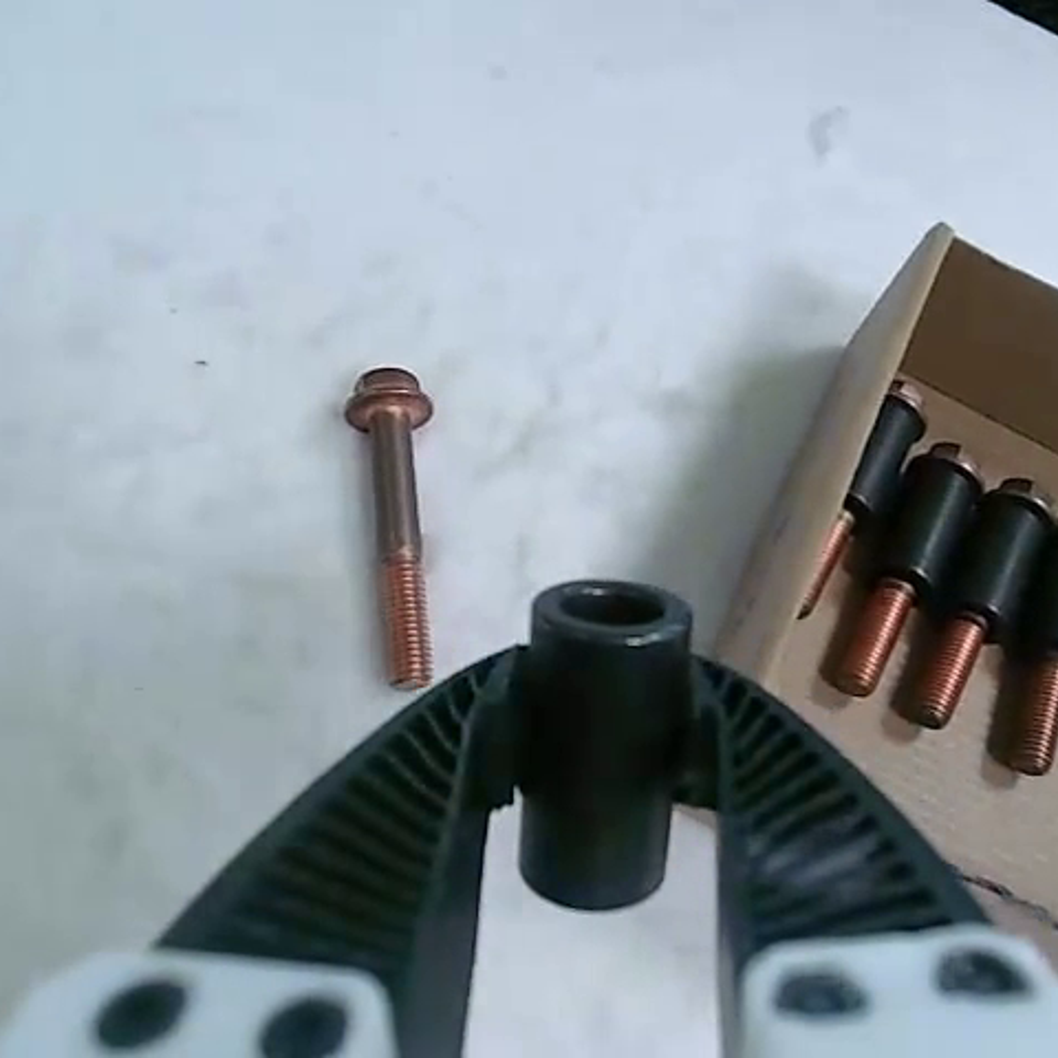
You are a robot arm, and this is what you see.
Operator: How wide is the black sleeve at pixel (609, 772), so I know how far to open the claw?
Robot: ~20mm
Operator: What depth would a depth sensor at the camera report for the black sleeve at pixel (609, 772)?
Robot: ~121mm
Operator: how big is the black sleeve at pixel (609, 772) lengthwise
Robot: ~42mm
